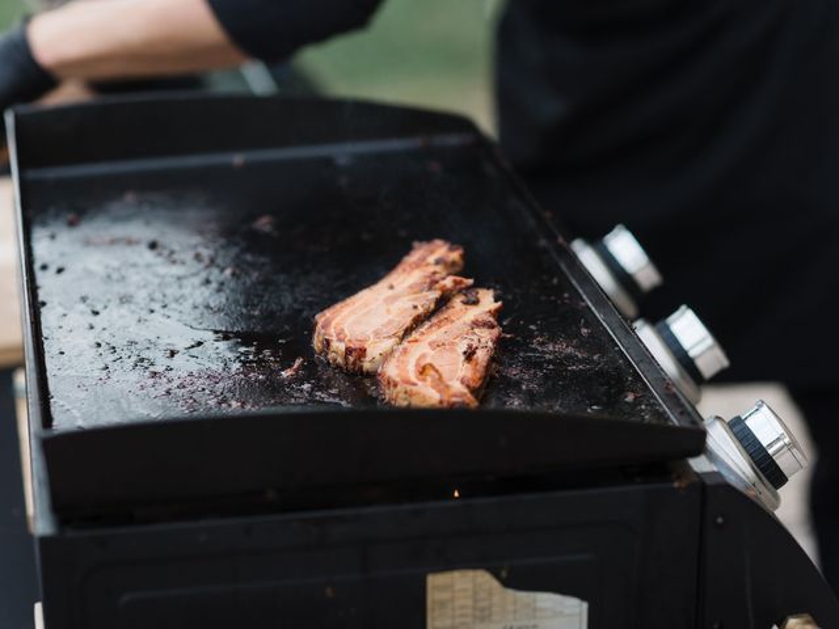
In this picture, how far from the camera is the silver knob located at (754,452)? Around 1112 mm.
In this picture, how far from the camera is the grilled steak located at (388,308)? Around 1199 mm.
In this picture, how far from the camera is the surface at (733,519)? Around 1050 mm.
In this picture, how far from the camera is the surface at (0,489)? Around 1358 mm.
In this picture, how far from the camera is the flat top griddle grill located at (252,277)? Around 1308 mm.
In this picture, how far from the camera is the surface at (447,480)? Around 1035 mm.
